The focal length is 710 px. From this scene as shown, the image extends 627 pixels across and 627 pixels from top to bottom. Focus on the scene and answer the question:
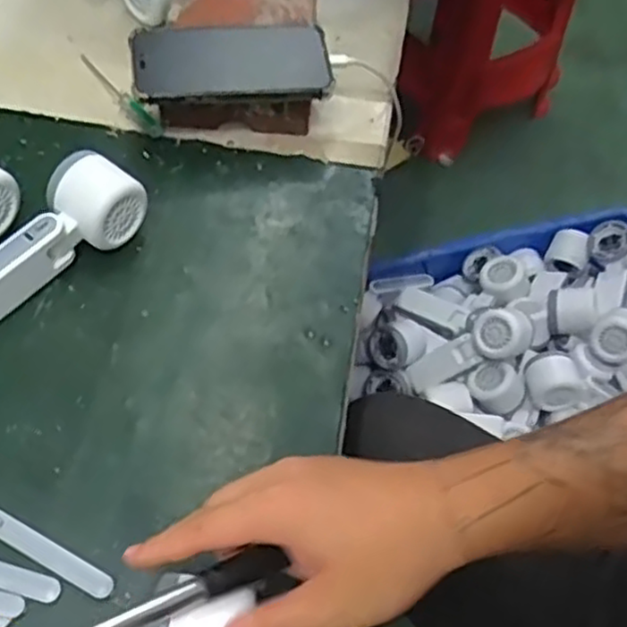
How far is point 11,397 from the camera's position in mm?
468

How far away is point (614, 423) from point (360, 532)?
0.453ft

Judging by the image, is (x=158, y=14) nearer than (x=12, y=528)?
No

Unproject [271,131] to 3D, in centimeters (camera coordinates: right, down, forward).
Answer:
(-3.8, -15.4, 63.1)

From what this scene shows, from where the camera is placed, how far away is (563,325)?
0.987m

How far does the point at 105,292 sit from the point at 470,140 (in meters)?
1.278

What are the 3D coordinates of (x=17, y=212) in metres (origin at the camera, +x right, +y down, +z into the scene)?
(-0.228, -0.077, 0.539)

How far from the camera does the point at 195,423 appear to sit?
47.1 cm

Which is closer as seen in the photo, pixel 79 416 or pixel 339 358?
pixel 79 416

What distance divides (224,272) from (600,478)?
30.5 cm

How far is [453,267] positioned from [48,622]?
2.702ft

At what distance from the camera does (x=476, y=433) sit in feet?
2.044

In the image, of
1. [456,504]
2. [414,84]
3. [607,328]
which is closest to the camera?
[456,504]

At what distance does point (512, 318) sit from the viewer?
34.03 inches

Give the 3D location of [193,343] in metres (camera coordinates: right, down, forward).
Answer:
(-0.086, 0.022, 0.504)

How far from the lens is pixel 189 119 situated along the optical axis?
627 millimetres

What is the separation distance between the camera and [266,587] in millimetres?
379

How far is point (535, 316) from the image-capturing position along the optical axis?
3.122 ft

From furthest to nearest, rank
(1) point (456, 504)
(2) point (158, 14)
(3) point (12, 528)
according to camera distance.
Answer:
(2) point (158, 14) > (3) point (12, 528) > (1) point (456, 504)

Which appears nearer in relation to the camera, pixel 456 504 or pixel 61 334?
pixel 456 504

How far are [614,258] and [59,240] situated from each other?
0.829 meters

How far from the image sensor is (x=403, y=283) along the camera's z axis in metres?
1.064

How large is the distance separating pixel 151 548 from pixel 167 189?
32.9 centimetres
